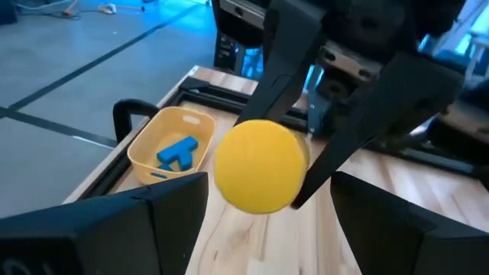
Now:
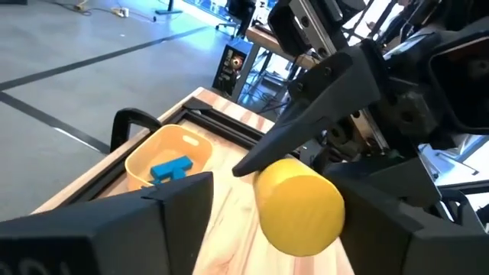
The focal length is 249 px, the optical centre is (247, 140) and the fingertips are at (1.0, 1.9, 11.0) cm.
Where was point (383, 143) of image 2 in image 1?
[377, 67]
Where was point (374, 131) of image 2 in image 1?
[360, 61]
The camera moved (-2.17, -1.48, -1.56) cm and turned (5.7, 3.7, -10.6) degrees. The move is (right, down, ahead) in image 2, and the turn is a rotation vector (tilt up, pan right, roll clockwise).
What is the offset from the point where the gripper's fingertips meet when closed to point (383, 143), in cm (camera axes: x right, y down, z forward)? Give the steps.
In image 1: (377, 67)
Lens distortion: small
With the camera's turn undone = (377, 67) rotated by (-5.7, -3.7, 10.6) degrees = (363, 117)
Parallax in y = 117 − 143 = -26 px
Pixels from centre = 117 − 140 = -23 px
Depth = (focal length × move down − pixels from centre × move ahead) / parallax = (249 × (-1.48) − (-23) × (-1.56)) / (-26) = (-368.52 − 35.88) / (-26) = -404.4 / (-26) = 15.6 cm
Right of the camera = (x − centre x) × depth / focal length = (383 − 247) × 15.6 / 249 = 8.5 cm
Down from the camera = (y − centre y) × depth / focal length = (143 − 140) × 15.6 / 249 = 0.2 cm
Offset = (right, down, depth) − fingertips = (8.5, 0.2, 15.6) − (1.0, 1.9, 11.0) = (7.5, -1.7, 4.6) cm
Between the fingers? no
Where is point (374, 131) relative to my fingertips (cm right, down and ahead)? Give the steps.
In image 1: (360, 61)
Lens distortion: small
With the camera's turn undone = (360, 61) rotated by (-5.7, -3.7, 10.6) degrees = (349, 109)
Parallax in x = 349 − 374 = -25 px
Pixels from centre = 349 − 247 = 102 px
Depth = (focal length × move right − pixels from centre × move ahead) / parallax = (249 × (-2.17) − 102 × (-1.56)) / (-25) = (-540.33 − (-159.12)) / (-25) = -381.21 / (-25) = 15.2 cm
Right of the camera ≈ 7.9 cm
Down from the camera ≈ -0.5 cm
Offset = (right, down, depth) − fingertips = (7.9, -0.5, 15.2) − (1.0, 1.9, 11.0) = (6.9, -2.4, 4.2) cm
Between the fingers? no
